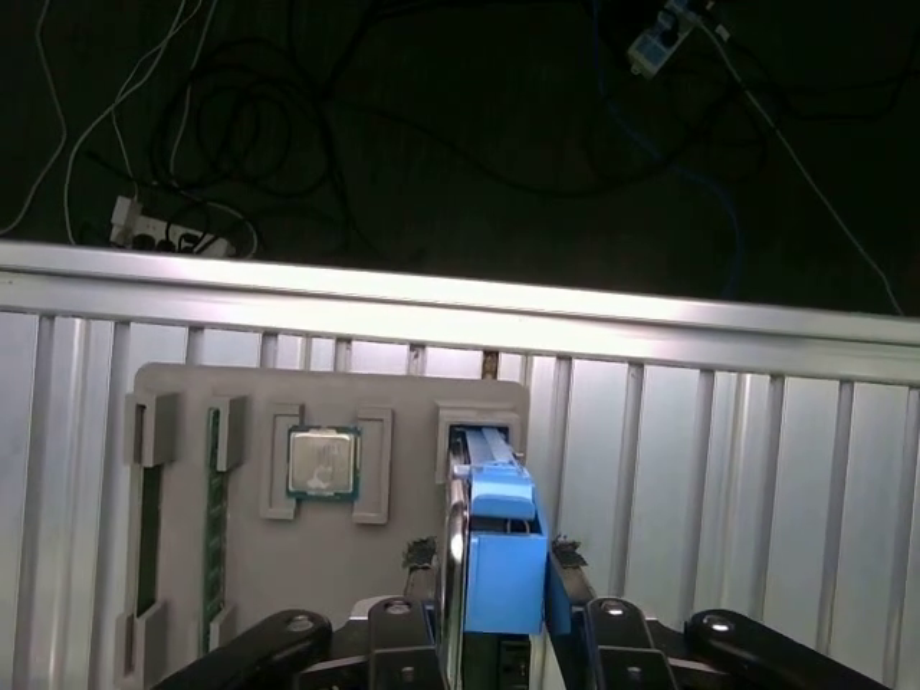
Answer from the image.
Operator: how wide would u say the seated CPU at <324, 463> is
I need it in cm. Answer in a sentence.
Robot: I'd estimate 3.6 centimeters.
Operator: The disk at <502, 496> and the grey tray at <189, 417>: which is further from the camera? Answer in a sentence.
Robot: The grey tray is the farther one.
Operator: need distance the disk at <502, 496> to the grey tray at <189, 417>
I need it in cm. Tell me briefly.
Robot: 20.9 centimeters or so.
